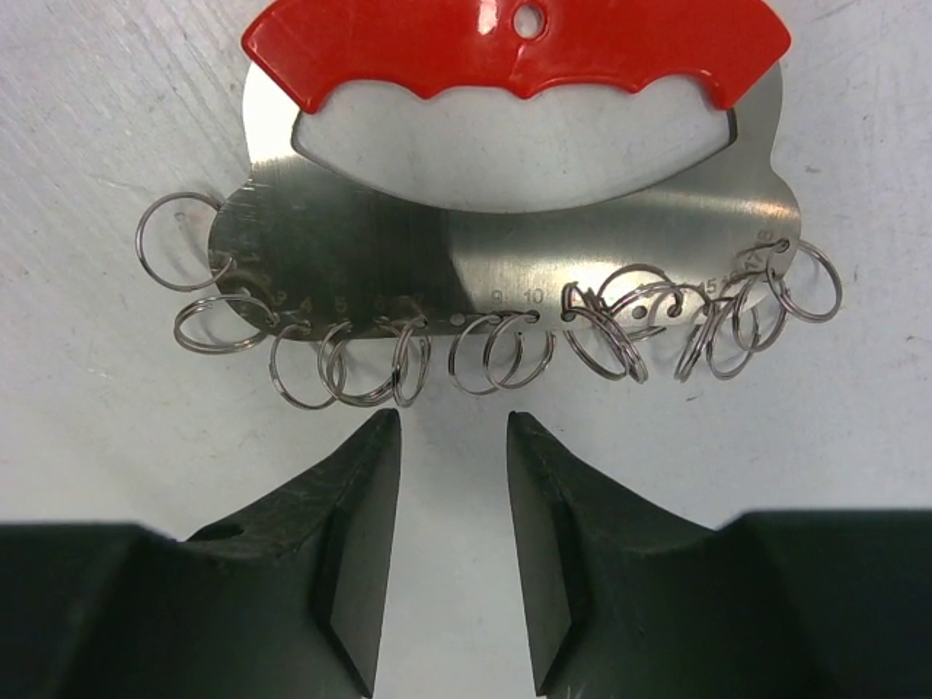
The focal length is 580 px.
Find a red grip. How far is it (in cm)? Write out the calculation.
Location: (428, 47)
Opposite edges: (249, 56), (781, 56)
Size in the image = 781 − 249 = 532 px
Physical size ≈ 11.6 cm
Distance from the camera = focal length × physical size ÷ size in the image = 580 × 11.6 ÷ 532 = 12.6 cm
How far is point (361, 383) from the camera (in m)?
0.165
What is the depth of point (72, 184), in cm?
13.1
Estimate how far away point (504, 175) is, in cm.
14.0
